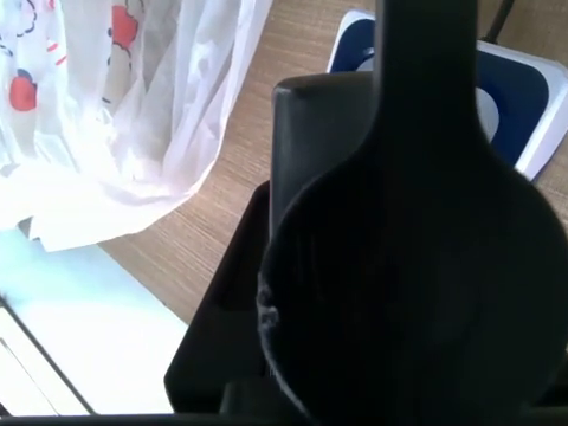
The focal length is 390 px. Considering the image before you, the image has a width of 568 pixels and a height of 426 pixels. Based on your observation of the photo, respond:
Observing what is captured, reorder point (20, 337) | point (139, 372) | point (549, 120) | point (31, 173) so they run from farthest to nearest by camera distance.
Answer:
point (20, 337), point (139, 372), point (31, 173), point (549, 120)

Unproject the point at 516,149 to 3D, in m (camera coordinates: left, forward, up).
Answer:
(-0.079, 0.126, 0.022)

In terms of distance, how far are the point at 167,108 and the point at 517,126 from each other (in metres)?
0.274

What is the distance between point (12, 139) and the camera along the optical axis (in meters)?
0.277

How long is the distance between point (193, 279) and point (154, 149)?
0.369 ft

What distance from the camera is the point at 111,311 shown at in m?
1.732

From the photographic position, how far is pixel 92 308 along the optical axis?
1821 millimetres

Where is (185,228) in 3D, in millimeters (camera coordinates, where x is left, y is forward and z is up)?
(81, 331, -13)

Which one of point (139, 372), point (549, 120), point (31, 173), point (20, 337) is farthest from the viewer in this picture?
point (20, 337)

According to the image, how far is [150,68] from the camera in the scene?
34.1cm

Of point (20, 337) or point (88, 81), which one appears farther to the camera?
point (20, 337)

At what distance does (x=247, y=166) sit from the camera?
28.8cm

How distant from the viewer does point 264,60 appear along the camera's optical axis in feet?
0.910

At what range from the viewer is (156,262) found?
0.356 meters

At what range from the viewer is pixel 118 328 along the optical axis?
1.700 metres

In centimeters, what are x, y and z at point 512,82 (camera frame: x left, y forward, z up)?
(-7.8, 12.6, 4.4)

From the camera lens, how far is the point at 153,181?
0.984 ft

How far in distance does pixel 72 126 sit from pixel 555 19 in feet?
1.049

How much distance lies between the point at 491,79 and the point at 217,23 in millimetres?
216

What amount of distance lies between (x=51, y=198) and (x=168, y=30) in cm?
16.6

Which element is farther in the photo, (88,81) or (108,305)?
(108,305)

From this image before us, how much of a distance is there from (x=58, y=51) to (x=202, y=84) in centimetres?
10.7

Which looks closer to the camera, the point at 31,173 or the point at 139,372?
the point at 31,173
